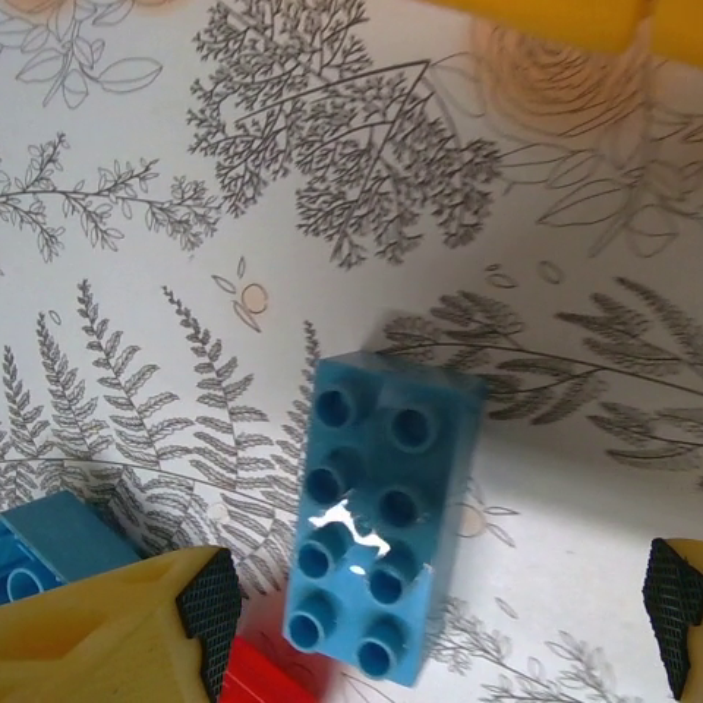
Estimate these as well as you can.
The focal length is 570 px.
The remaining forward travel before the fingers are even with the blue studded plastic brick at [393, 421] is 0.02 metres.
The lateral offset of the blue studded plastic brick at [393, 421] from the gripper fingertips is 0.01 metres left.
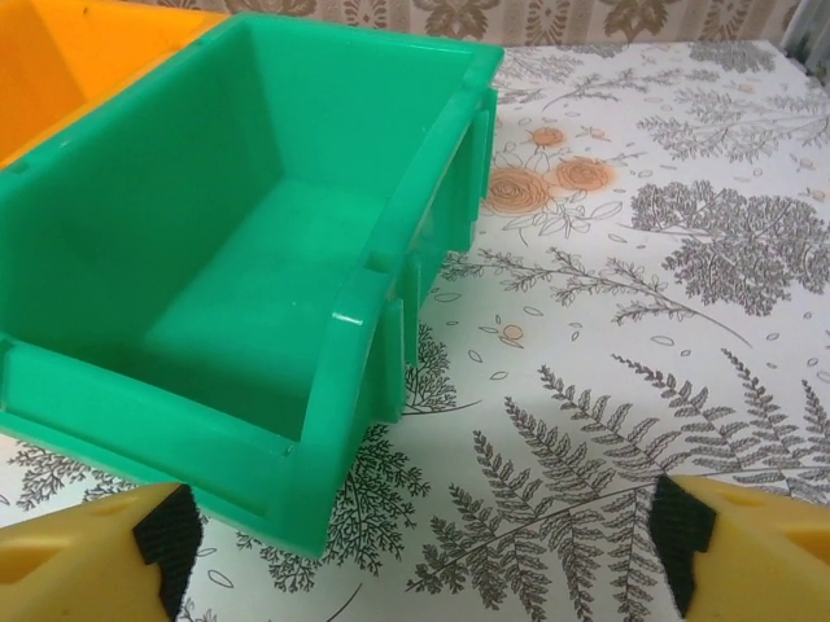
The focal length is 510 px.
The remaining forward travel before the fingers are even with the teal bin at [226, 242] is 0.16 metres.
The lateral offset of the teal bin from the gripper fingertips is 0.09 metres left.
